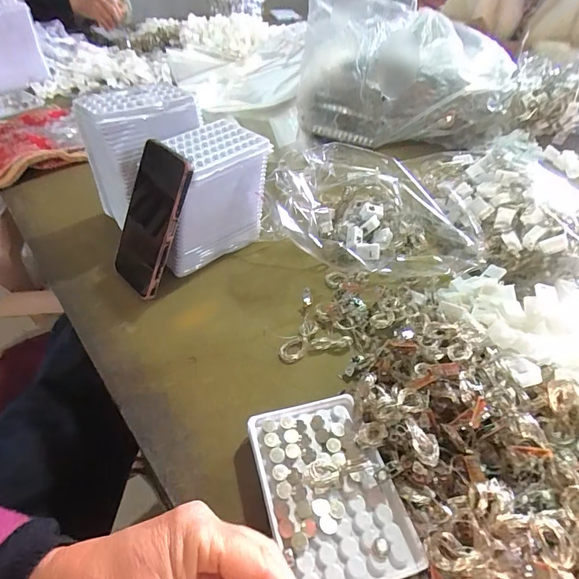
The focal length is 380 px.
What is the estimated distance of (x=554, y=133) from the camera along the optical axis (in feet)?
2.587

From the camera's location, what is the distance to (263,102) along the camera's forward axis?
2.606 ft

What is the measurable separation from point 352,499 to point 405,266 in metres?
0.262

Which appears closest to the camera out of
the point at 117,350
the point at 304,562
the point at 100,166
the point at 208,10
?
the point at 304,562

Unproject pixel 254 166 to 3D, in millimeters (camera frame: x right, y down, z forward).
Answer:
(-42, -145, 444)

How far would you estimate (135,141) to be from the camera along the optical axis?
0.412 metres

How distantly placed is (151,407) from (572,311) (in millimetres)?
416

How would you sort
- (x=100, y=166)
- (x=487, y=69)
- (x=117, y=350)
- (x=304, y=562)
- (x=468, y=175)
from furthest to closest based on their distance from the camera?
(x=487, y=69)
(x=468, y=175)
(x=100, y=166)
(x=117, y=350)
(x=304, y=562)

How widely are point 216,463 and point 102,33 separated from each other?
140.8cm

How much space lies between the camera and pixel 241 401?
1.198 feet

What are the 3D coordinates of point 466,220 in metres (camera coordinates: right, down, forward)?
(0.231, -0.092, 0.515)

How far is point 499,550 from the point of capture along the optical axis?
0.260 metres

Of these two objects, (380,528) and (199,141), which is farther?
(199,141)

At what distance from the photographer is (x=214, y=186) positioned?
0.423 metres

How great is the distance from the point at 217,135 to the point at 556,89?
0.693 m

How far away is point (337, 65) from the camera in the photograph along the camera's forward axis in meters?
0.732

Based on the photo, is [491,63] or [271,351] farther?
[491,63]

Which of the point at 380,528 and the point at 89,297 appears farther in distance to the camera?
the point at 89,297

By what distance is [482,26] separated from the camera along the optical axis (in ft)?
3.730

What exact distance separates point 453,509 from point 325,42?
2.277 feet

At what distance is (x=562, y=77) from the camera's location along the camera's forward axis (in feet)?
2.423

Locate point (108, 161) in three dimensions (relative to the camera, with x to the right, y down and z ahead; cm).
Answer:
(-20.9, -14.7, 42.6)

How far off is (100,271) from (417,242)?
39.5 centimetres
